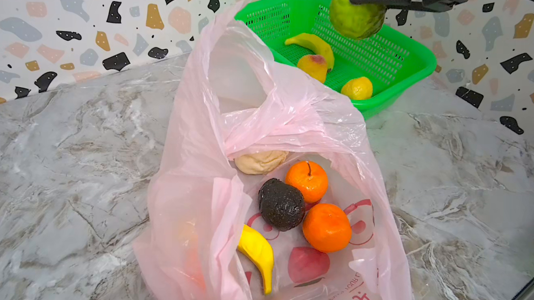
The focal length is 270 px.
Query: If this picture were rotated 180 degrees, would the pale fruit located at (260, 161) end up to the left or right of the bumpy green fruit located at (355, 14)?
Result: right
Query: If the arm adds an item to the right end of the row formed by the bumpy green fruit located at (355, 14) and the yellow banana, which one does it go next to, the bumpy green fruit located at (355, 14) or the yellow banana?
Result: the bumpy green fruit
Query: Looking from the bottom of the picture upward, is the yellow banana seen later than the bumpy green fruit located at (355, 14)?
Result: no
